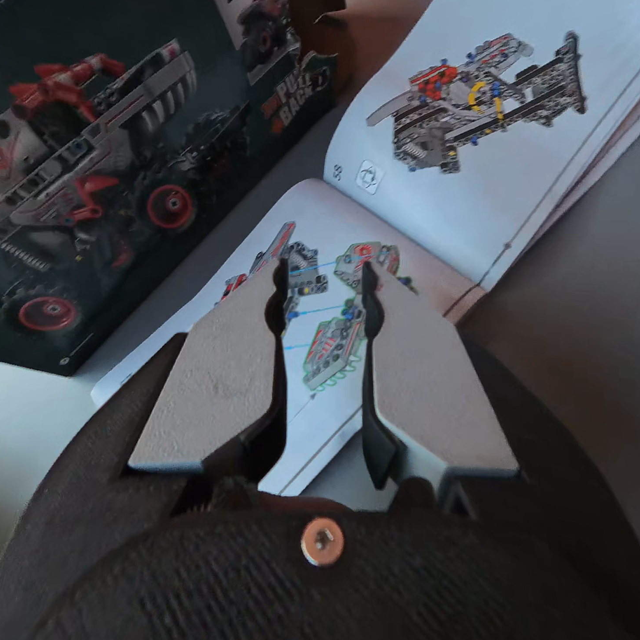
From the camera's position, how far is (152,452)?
0.068 m

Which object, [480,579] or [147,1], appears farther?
[147,1]

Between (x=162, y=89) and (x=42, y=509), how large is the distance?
0.580 ft

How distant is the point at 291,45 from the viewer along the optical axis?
19.6cm

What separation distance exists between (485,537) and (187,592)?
4.1 cm

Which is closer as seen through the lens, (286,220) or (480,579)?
(480,579)

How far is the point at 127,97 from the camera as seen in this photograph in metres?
0.154

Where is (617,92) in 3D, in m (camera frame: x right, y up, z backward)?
(0.168, 0.130, -0.187)

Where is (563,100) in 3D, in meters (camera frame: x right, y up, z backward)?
(0.138, 0.125, -0.187)

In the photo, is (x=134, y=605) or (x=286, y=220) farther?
(x=286, y=220)

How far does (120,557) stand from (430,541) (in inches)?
1.69

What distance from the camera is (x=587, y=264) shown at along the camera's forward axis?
0.176 metres

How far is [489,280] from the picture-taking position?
178mm

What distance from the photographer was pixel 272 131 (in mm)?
226

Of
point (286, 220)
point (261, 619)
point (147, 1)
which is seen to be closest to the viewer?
point (261, 619)

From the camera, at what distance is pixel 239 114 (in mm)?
200

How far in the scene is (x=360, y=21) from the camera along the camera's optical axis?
285 mm

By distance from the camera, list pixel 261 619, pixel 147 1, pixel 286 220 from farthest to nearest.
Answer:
1. pixel 286 220
2. pixel 147 1
3. pixel 261 619

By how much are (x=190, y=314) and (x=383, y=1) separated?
0.315 meters

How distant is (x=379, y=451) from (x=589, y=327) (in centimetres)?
15.0

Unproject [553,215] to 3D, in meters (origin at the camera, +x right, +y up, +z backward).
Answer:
(0.127, 0.058, -0.185)

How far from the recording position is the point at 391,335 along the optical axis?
0.094 meters
